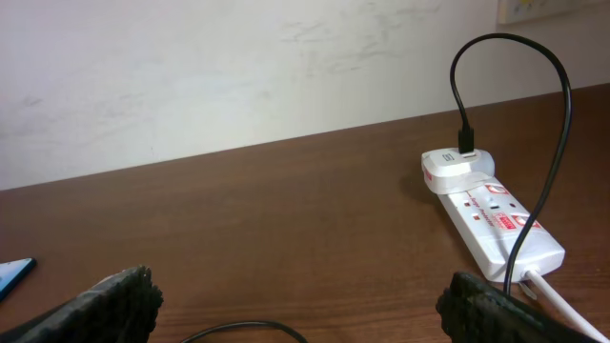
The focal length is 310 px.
the white adapter at (456,171) range from camera (meters): 0.331
breadth of the white adapter at (456,171) (meters): 0.047
